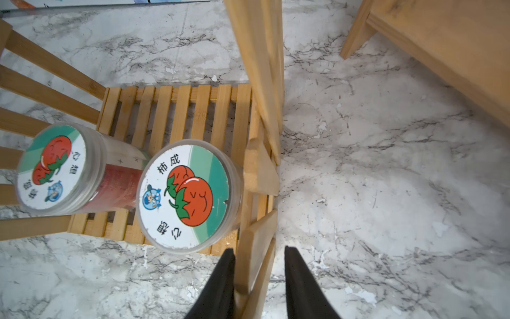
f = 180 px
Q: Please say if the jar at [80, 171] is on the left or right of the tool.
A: left
